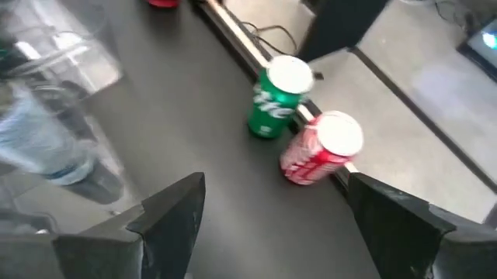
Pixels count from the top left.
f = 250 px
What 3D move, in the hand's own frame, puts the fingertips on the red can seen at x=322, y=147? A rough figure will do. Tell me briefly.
Shift 65 mm right, 48 mm down and 158 mm forward.

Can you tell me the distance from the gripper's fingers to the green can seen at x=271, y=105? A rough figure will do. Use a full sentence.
The straight-line distance between the gripper tips and the green can seen at x=271, y=105 is 209 mm.

